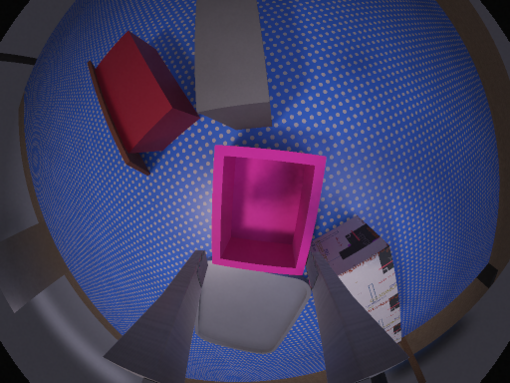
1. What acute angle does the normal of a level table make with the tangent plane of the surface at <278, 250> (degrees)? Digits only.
0
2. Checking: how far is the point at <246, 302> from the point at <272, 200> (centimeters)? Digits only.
17.0
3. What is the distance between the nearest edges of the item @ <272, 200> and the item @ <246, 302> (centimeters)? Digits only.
2.9
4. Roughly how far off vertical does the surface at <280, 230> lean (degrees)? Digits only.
90
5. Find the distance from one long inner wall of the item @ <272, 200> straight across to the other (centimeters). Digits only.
7.4
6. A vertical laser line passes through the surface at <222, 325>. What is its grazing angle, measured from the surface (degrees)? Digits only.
90
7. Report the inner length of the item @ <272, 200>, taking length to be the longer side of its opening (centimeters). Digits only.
9.8
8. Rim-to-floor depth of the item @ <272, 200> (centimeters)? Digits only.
4.8
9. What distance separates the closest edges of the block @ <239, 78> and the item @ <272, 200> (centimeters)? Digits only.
1.8
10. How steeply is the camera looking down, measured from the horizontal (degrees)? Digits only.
76
